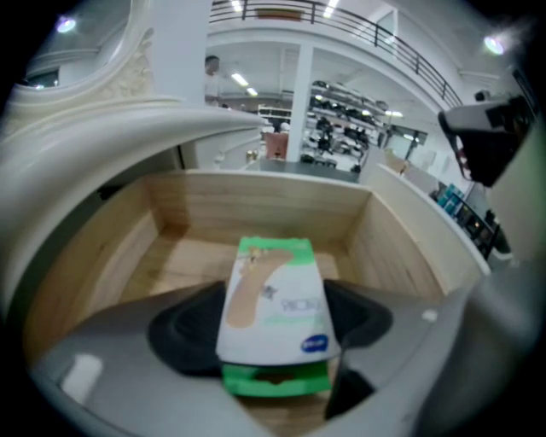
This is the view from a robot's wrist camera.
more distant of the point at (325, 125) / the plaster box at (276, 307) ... point at (325, 125)
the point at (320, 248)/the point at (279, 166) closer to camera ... point at (320, 248)
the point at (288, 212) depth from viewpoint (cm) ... 13.2
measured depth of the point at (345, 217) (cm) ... 13.1
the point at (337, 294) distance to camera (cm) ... 6.5
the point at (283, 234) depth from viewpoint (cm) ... 15.0
